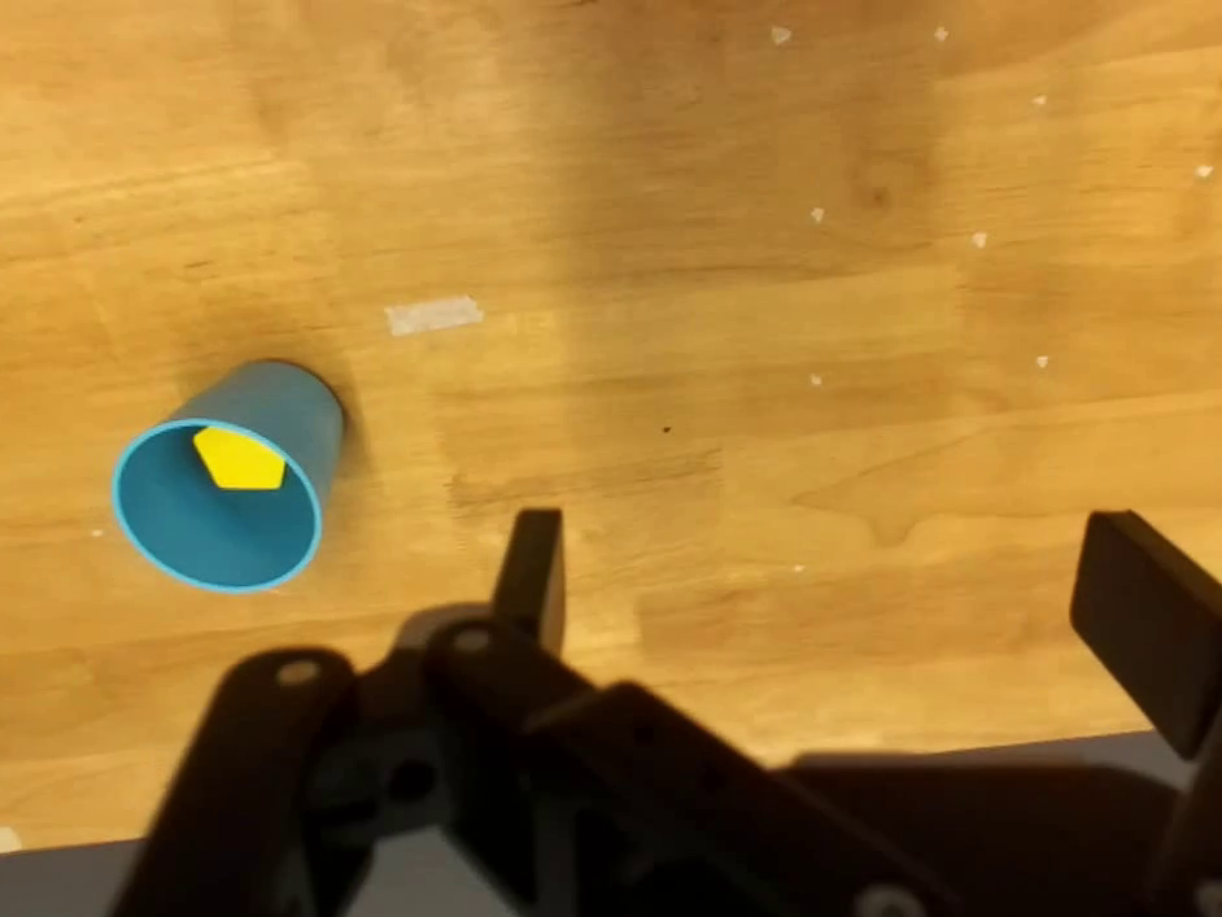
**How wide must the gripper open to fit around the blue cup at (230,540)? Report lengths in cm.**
9.7 cm

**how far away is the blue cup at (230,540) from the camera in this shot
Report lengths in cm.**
41.0 cm

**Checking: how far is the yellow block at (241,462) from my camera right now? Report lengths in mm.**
417 mm

